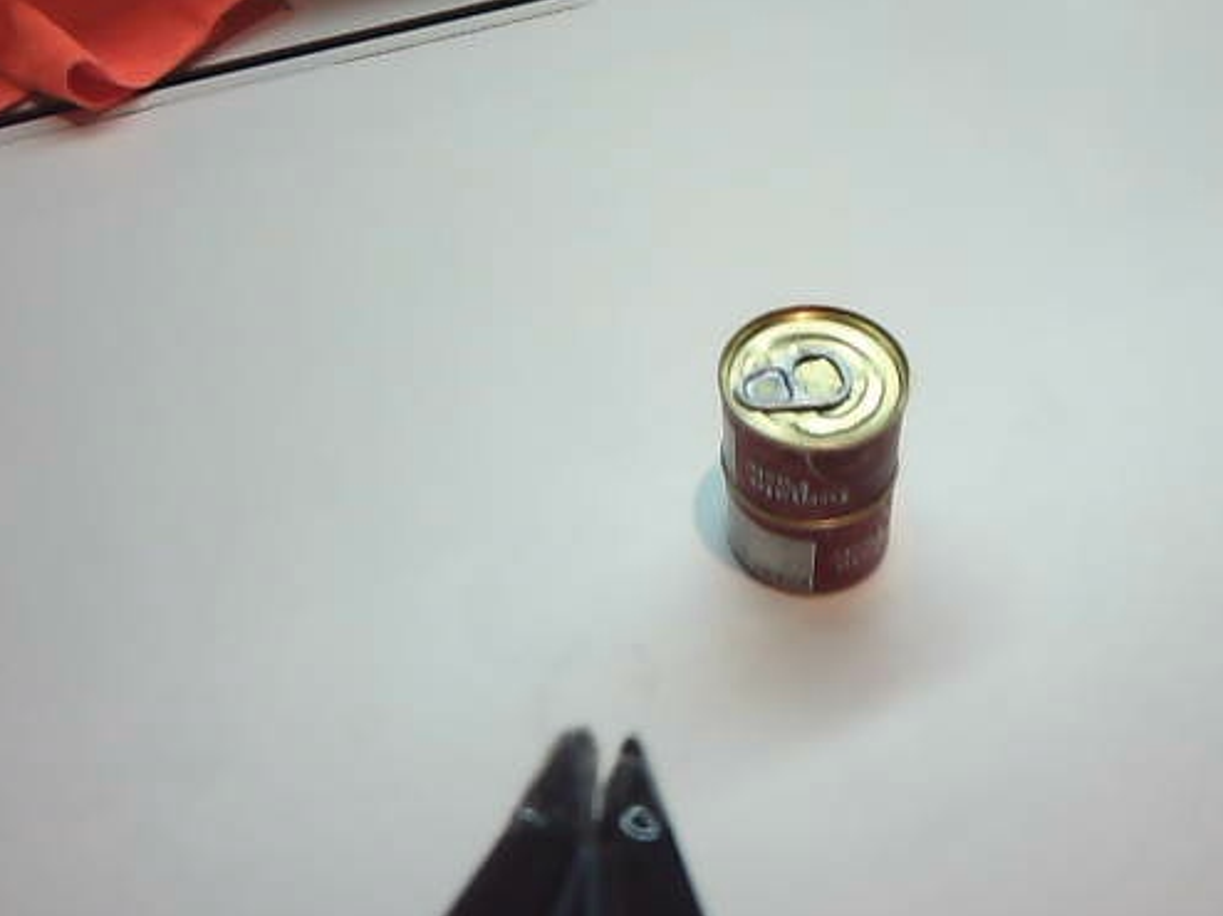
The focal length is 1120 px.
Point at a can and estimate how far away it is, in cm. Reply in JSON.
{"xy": [815, 377], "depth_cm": 31.7}
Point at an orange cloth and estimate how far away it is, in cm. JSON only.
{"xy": [92, 35], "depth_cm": 59.1}
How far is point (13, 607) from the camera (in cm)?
35.9
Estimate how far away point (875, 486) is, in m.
0.319
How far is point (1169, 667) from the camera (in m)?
0.326
